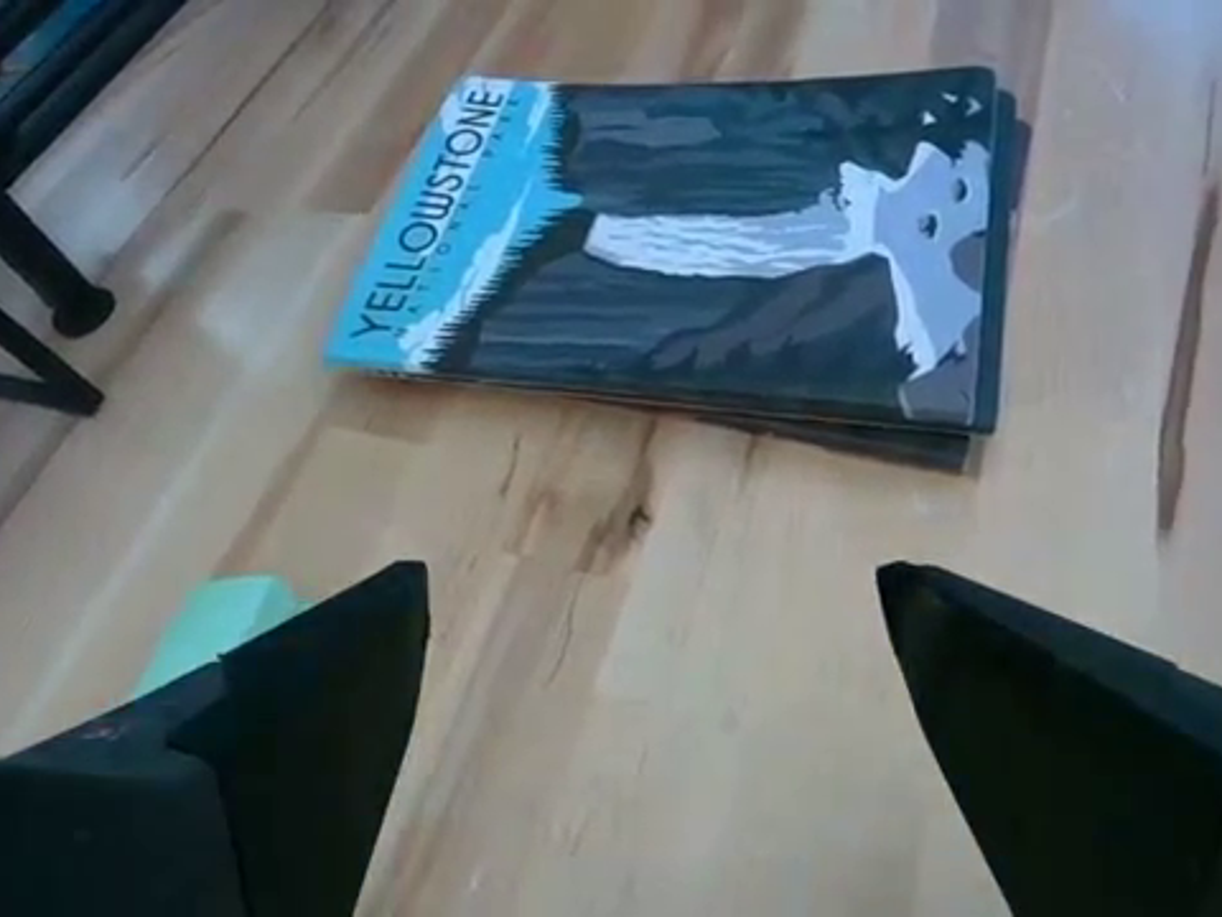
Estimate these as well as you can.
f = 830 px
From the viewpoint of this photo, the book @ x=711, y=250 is 29.1 centimetres away.
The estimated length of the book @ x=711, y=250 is 23.0 centimetres.
